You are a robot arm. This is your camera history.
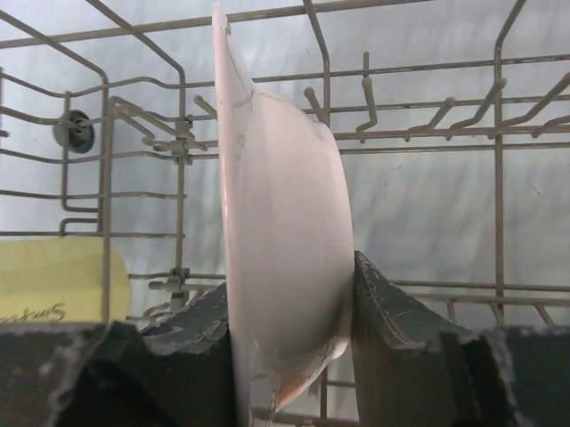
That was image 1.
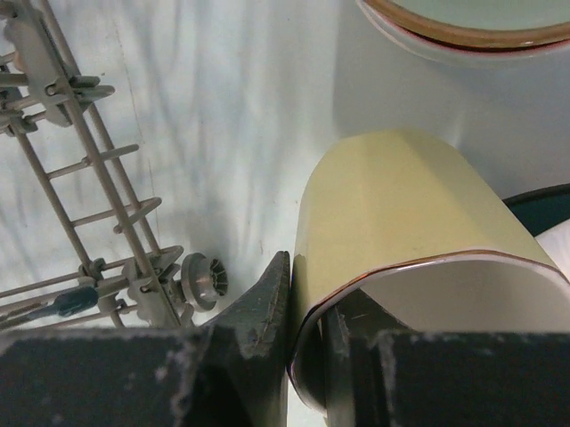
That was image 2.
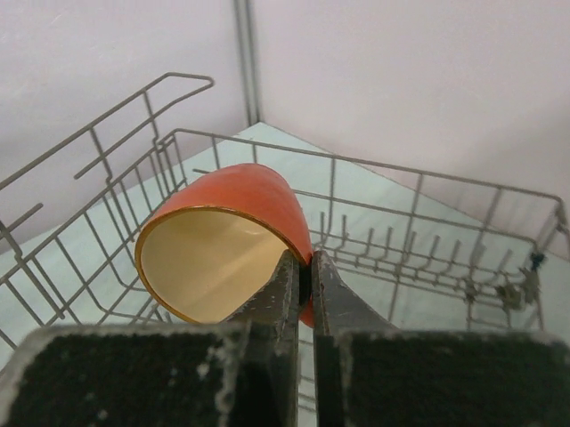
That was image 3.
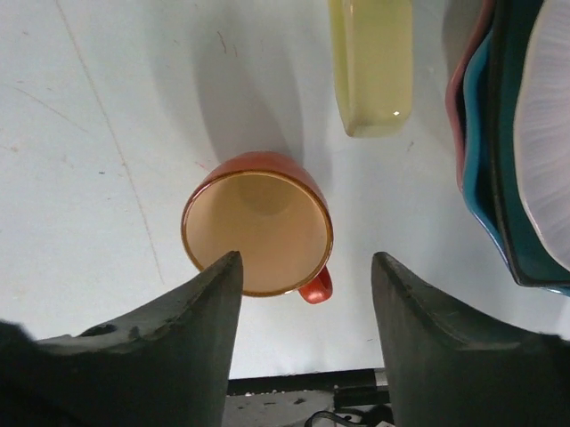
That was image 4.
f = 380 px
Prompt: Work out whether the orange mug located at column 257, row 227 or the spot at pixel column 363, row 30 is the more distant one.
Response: The orange mug located at column 257, row 227.

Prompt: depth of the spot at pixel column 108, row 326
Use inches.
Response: About 3 inches.

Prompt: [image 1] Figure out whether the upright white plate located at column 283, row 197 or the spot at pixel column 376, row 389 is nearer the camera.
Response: The spot at pixel column 376, row 389.

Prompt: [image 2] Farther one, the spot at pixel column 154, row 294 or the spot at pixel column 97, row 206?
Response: The spot at pixel column 97, row 206.

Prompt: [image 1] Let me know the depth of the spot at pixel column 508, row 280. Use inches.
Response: About 10 inches.

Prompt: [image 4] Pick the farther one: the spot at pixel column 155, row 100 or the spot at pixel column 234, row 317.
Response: The spot at pixel column 155, row 100.

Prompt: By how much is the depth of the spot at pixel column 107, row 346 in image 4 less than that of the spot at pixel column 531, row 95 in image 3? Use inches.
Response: 16 inches.

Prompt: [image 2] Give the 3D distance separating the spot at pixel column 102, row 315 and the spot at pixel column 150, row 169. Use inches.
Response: About 4 inches.

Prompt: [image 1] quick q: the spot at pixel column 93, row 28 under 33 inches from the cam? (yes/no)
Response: Yes.

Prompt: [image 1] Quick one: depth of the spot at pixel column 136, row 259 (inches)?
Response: About 13 inches.

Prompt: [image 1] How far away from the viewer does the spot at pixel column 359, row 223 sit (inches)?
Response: About 11 inches.

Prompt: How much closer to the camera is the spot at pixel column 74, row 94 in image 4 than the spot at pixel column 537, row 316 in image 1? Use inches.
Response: 2 inches.

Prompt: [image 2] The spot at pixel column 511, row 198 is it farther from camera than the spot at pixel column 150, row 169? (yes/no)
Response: No.

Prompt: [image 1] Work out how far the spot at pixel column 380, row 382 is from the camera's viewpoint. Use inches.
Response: About 3 inches.

